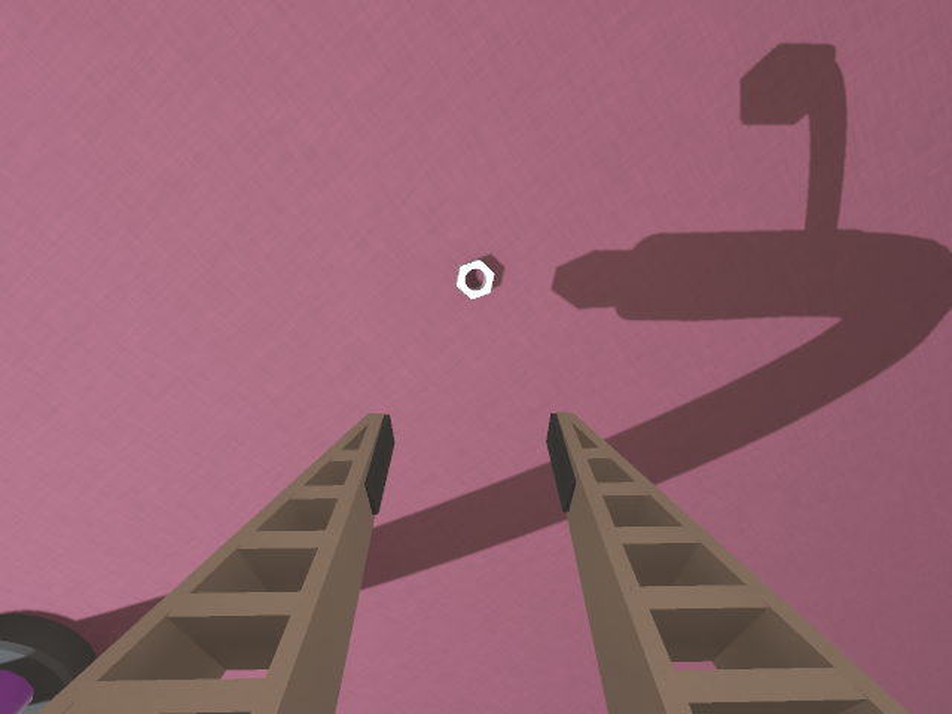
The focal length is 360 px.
Q: Is pixel column 52, row 238 to the gripper's left or to its right?
A: Left.
Q: does the gripper need to shift right to line up with pixel column 39, row 369
Reply YES or NO.
A: NO.
Q: Straight-line distance, gripper fingertips to the nut?
A: 4.6 inches.
Q: How far in front of the end effector tip, along its axis, is pixel column 460, row 444?
A: 3.7 inches.
Q: Lateral shift needed to align the end effector with pixel column 460, row 444?
A: Left 0.3 inches.
